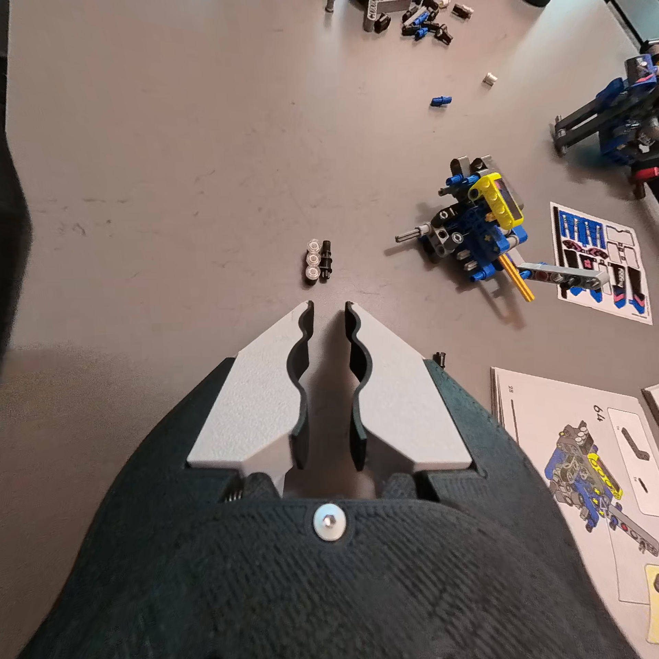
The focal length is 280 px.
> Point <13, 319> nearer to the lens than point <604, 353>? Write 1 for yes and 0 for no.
1
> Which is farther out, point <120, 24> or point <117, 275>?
point <120, 24>
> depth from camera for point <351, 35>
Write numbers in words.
two hundred twenty-eight millimetres
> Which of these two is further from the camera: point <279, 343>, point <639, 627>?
point <639, 627>
